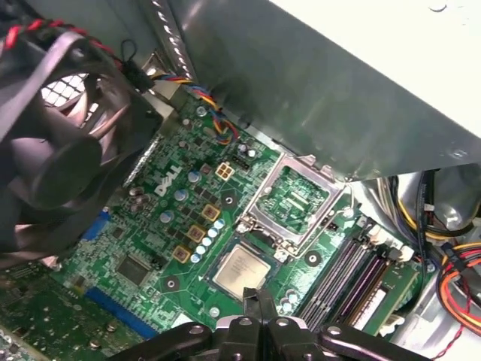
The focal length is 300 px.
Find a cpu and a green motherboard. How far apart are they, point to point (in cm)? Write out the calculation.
Cpu: pixel (242, 269), depth: about 21.5 cm
Green motherboard: pixel (161, 226), depth: about 22.2 cm
Offset across the image: about 6.7 cm
Depth offset = 22.2 - 21.5 = 0.7 cm
Distance = sqrt(offset across the image^2 + depth offset^2) = sqrt(6.7^2 + 0.7^2) = 6.7 cm
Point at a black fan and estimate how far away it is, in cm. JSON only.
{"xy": [45, 150], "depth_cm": 11.0}
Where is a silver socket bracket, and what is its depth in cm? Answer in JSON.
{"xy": [289, 197], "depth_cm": 22.2}
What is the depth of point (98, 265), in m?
0.221
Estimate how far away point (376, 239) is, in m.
0.205
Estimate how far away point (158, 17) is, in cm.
14.6
